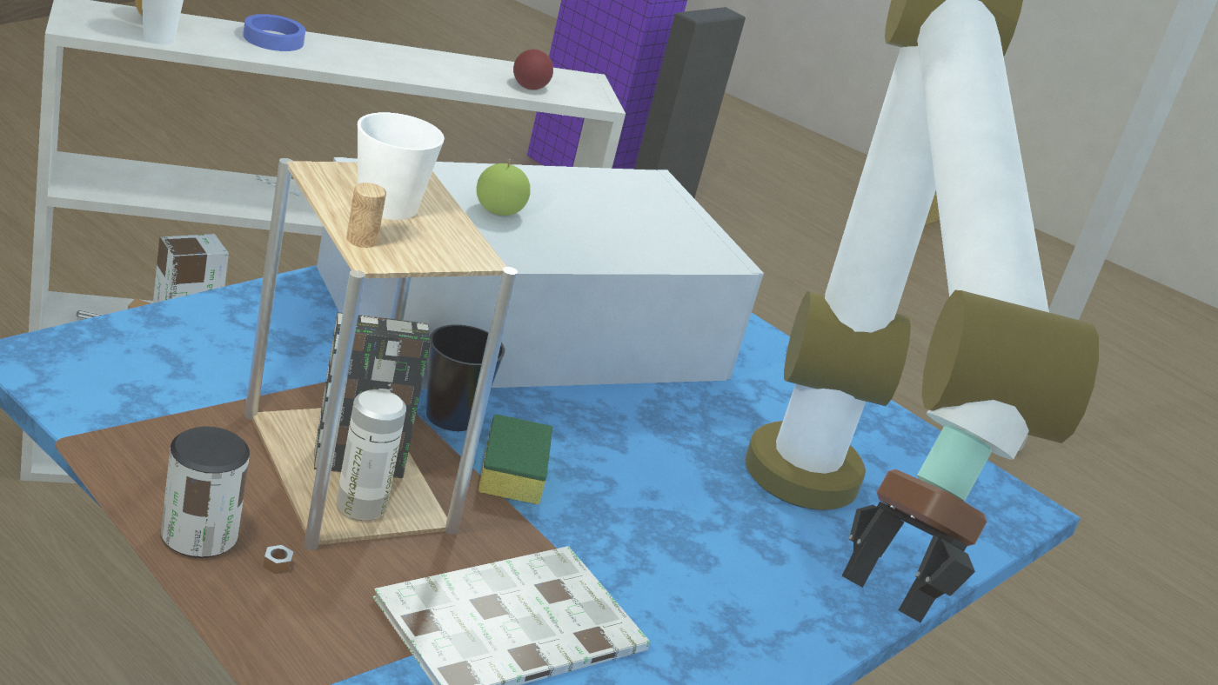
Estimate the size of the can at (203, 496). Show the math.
True size ≈ 12.6 cm
Edge pixels: (195, 556), (213, 427)
Apparent size = sqrt((213 - 195)^2 + (556 - 427)^2) = 130 px
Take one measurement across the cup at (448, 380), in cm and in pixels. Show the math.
True size ≈ 12.1 cm
Edge pixels: (438, 426), (461, 325)
Apparent size = sqrt((461 - 438)^2 + (426 - 325)^2) = 104 px
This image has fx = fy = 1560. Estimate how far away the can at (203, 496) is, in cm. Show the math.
Depth = focal length * true size / apparent size = 1560 * 12.6 / 130 = 151.2 cm
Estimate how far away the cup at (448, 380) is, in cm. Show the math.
Depth = focal length * true size / apparent size = 1560 * 12.1 / 104 = 181.5 cm
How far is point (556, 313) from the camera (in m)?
1.885
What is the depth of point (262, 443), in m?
1.700
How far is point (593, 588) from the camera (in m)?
1.598
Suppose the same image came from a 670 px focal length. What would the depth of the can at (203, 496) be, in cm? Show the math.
Depth = focal length * true size / apparent size = 670 * 12.6 / 130 = 64.9 cm
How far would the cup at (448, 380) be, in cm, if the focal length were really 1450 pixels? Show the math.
Depth = focal length * true size / apparent size = 1450 * 12.1 / 104 = 168.7 cm
